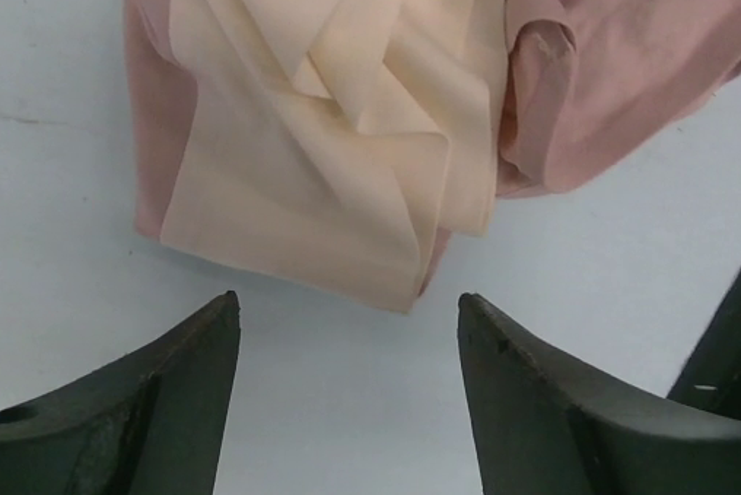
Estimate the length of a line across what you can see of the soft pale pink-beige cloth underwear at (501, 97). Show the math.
True span: about 15.3 cm
Endpoints: (132, 97), (706, 97)
Apparent span = 706 - 132 = 574 px
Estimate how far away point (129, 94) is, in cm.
16.7
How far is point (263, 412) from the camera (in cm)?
20.6
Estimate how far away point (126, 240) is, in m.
0.185
